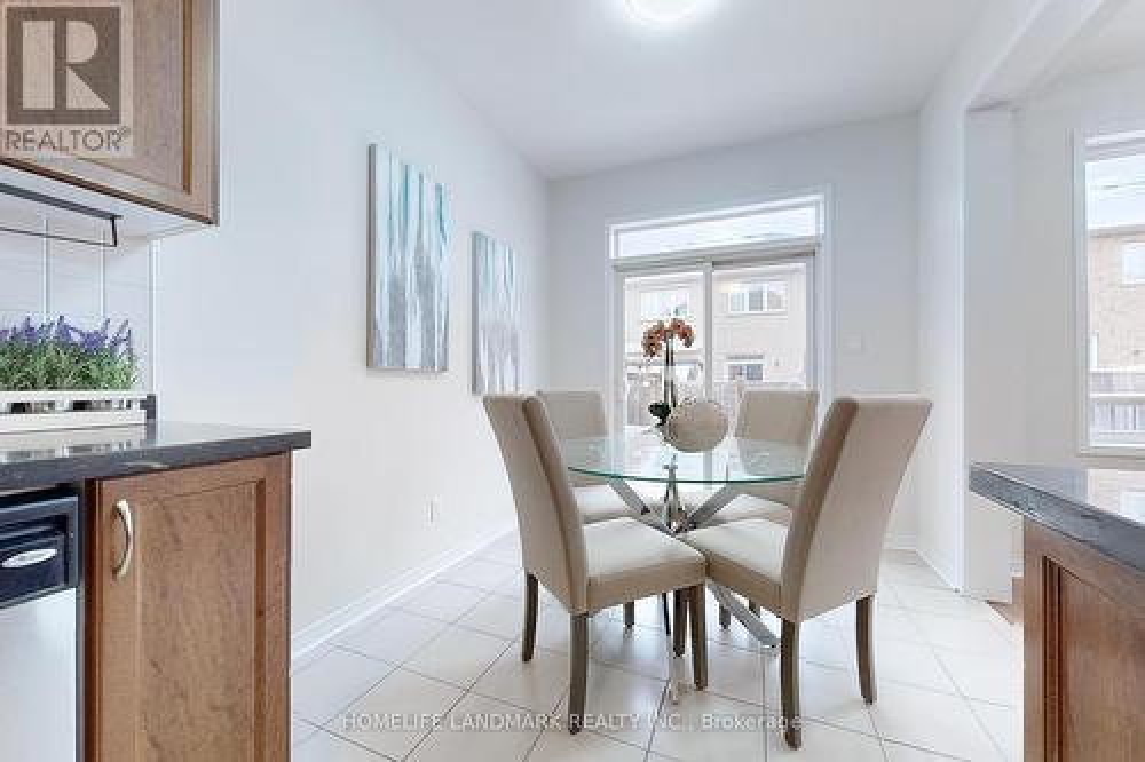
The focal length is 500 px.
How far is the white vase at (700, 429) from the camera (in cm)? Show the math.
Opposite edges: (663, 427), (729, 427)
Real size ≈ 25.9 cm
Size in pixels = 729 - 663 = 66 px
Distance from the camera = focal length · real size / size in pixels = 500 · 25.9 / 66 = 196.2 cm
